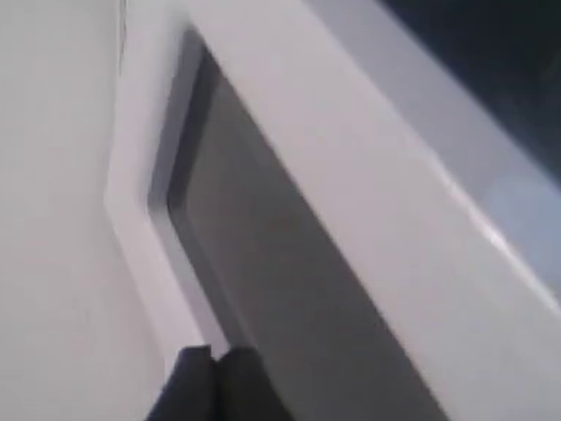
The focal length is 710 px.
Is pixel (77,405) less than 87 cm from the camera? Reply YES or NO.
YES.
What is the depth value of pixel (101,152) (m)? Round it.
Roughly 0.49 m.
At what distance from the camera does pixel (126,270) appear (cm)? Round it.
About 42 cm.
